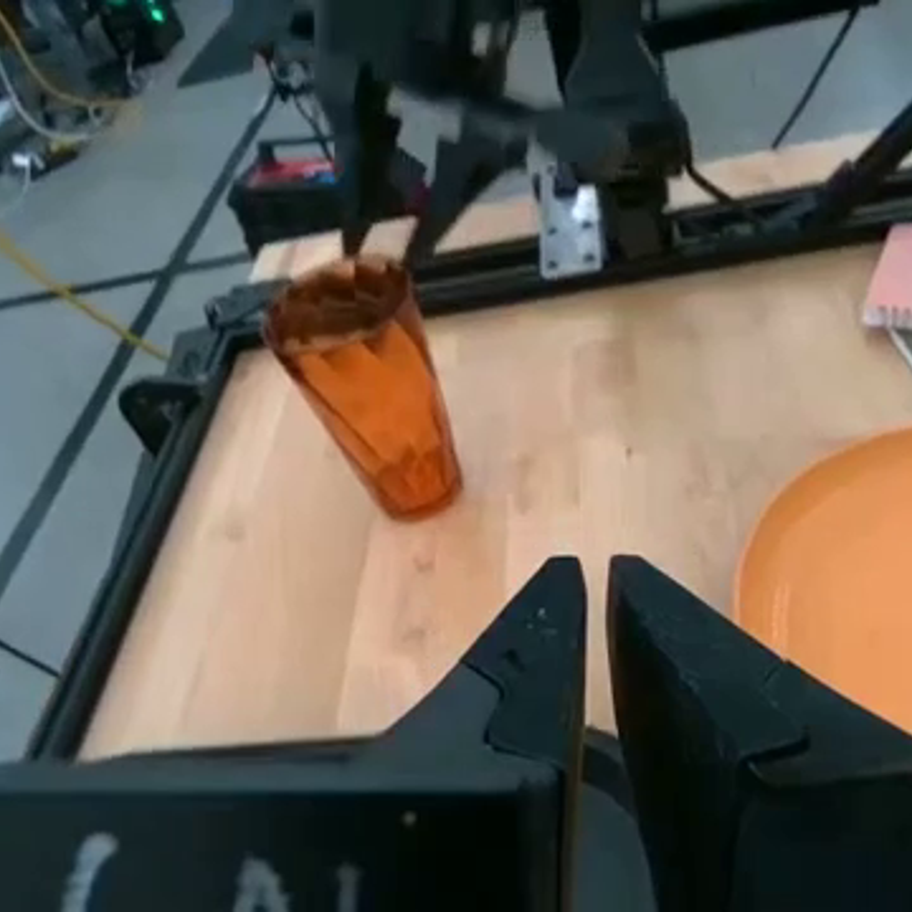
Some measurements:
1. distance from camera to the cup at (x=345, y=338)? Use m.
0.490 m
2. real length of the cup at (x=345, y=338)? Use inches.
6.7 in
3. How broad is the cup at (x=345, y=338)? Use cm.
7.5 cm
